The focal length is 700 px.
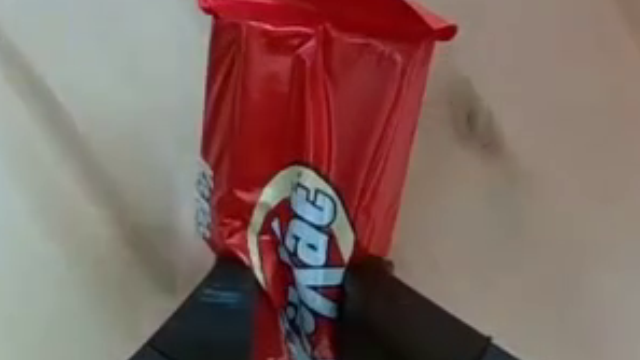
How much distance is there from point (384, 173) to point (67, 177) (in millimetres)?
74

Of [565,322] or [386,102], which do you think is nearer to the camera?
[386,102]

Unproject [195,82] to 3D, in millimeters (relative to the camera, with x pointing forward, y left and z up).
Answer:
(142, 26, 20)

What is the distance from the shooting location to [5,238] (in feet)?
0.467

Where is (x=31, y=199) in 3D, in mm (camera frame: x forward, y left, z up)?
(142, 61, -4)

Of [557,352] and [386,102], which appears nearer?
[386,102]

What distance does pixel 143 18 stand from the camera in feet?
0.464

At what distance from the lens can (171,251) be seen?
143mm

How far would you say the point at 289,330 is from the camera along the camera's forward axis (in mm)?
99

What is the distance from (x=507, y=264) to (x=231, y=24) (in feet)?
0.259

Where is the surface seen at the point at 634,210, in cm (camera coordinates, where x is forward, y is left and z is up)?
(14.5, -6.1, -0.6)

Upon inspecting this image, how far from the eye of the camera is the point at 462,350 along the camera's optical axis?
0.076m

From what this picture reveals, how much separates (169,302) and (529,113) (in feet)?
0.269

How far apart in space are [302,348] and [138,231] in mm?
58

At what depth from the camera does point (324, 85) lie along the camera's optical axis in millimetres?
97

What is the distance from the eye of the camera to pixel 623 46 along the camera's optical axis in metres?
0.144

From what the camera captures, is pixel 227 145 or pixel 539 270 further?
pixel 539 270

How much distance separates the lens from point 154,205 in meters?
0.143

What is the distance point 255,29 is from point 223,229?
2.9 centimetres

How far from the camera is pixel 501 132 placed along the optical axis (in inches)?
5.67

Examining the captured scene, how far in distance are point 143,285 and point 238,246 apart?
0.052m
